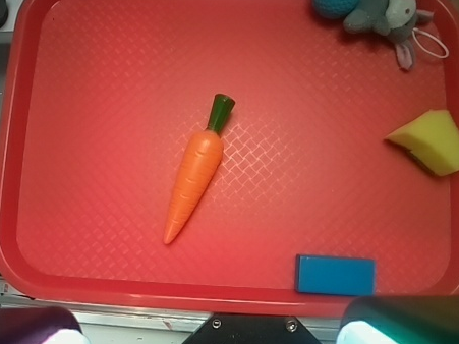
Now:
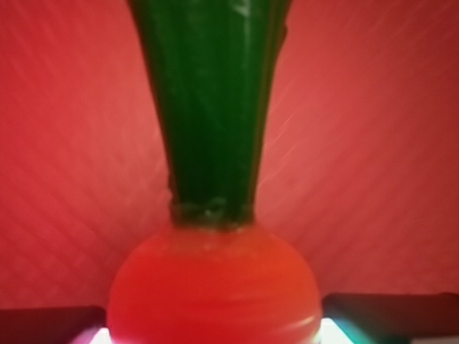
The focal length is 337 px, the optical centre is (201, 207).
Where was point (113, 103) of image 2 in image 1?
[161, 83]
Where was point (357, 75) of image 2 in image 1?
[271, 81]
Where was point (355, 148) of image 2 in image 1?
[267, 113]
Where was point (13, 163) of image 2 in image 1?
[115, 102]
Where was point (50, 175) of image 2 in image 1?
[130, 109]
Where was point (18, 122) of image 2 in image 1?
[121, 86]
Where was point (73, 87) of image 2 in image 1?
[146, 74]
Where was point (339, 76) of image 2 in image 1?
[262, 81]
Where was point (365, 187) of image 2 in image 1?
[270, 131]
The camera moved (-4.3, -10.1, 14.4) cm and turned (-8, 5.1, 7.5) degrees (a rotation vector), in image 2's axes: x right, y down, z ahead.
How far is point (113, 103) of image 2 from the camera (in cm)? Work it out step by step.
Same point in image 1: (161, 83)
Lens distortion: small
With the camera's turn undone = (161, 83) rotated by (8, -5.1, -7.5) degrees = (106, 33)
Disparity in y = 33 - 103 = -70 px
Pixels from centre = 33 - 207 = -174 px
Depth = (focal length * move down - pixels from centre * move ahead) / disparity = (337 * (-10.1) - (-174) * 14.4) / (-70) = (-3403.7 - (-2505.6)) / (-70) = -898.1 / (-70) = 12.8 cm
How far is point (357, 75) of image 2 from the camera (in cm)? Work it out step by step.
Same point in image 1: (271, 81)
Lens distortion: too large to triangulate
Depth: about 12.8 cm
